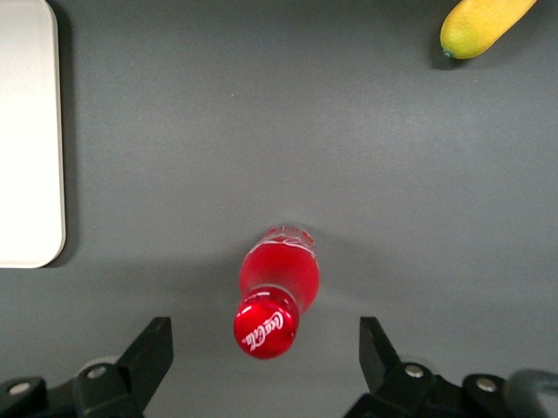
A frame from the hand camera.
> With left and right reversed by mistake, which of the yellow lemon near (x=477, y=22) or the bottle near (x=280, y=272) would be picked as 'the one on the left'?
The yellow lemon.
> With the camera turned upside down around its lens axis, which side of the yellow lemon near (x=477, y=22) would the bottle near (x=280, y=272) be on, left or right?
Right.
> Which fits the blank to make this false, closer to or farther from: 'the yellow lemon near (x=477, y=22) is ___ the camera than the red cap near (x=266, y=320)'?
Closer to.
